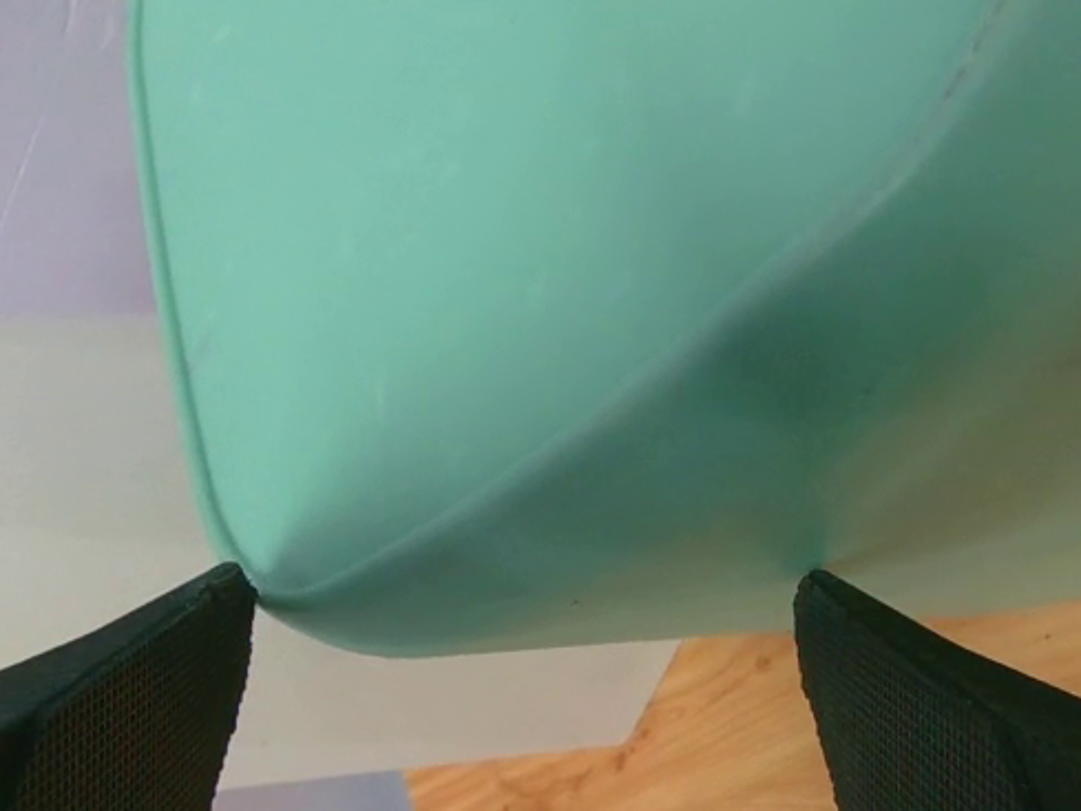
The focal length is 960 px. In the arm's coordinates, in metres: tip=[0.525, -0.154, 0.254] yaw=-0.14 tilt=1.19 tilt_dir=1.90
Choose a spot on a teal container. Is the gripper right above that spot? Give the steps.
Teal container: pixel (960, 131)
Where the gripper would land: (520, 581)
Gap right in the picture ≈ 0.077 m
Gap up in the picture ≈ 0.043 m
Picture right, in the arm's axes = (cos(yaw), sin(yaw)) = (cos(-0.14), sin(-0.14)) = (0.990, -0.140)
Picture up, in the arm's axes = (-sin(yaw), cos(yaw)) = (0.140, 0.990)
Move = gap right × picture right + gap up × picture up = 0.077 × (0.990, -0.140) + 0.043 × (0.140, 0.990) = (0.082, 0.032) m
New position = tip + move = (0.525, -0.154) + (0.082, 0.032) = (0.607, -0.122) m
Distance to move = √(0.082² + 0.032²) = 0.088 m
Lined up (within 0.02 m)? 0.088 ≥ 0.02, so no
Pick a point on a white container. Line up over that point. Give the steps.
White container: pixel (16, 524)
Where the gripper would land: (520, 581)
Gap right in the picture ≈ -0.168 m
Gap up in the picture ≈ 0.011 m
Picture right, in the arm's axes = (cos(yaw), sin(yaw)) = (cos(-0.14), sin(-0.14)) = (0.990, -0.140)
Picture up, in the arm's axes = (-sin(yaw), cos(yaw)) = (0.140, 0.990)
Move = gap right × picture right + gap up × picture up = -0.168 × (0.990, -0.140) + 0.011 × (0.140, 0.990) = (-0.165, 0.034) m
New position = tip + move = (0.525, -0.154) + (-0.165, 0.034) = (0.360, -0.120) m
Distance to move = √((-0.165)² + 0.034²) = 0.168 m
Lined up before the move (within 0.02 m)? 0.168 ≥ 0.02, so no
